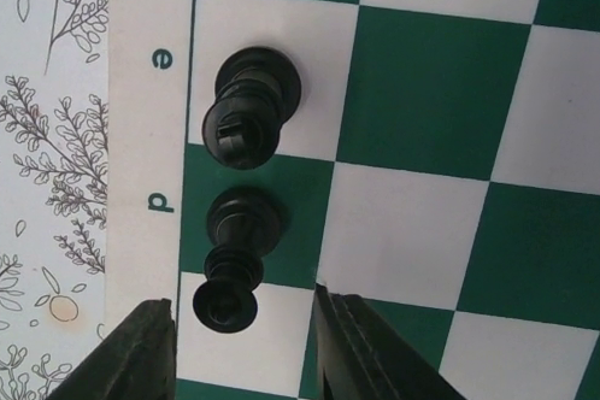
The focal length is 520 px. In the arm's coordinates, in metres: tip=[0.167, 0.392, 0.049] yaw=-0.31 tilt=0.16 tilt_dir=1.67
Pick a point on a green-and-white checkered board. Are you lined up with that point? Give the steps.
Green-and-white checkered board: at (510, 23)
Spot straight below the gripper: (256, 317)
Gap right in the image: about 0.053 m
Gap up in the image: about 0.052 m
Image right, in the arm's axes = (cos(yaw), sin(yaw)) = (cos(-0.31), sin(-0.31)) = (0.952, -0.305)
Image up, in the arm's axes = (-sin(yaw), cos(yaw)) = (0.305, 0.952)
Move = gap right * image right + gap up * image up = 0.053 * (0.952, -0.305) + 0.052 * (0.305, 0.952) = (0.066, 0.033) m
Target = tip + move = (0.167, 0.392) + (0.066, 0.033) = (0.233, 0.425) m
Distance to move = sqrt(0.066^2 + 0.033^2) = 0.074 m
Lined up (within 0.02 m)? 0.074 >= 0.02, so no
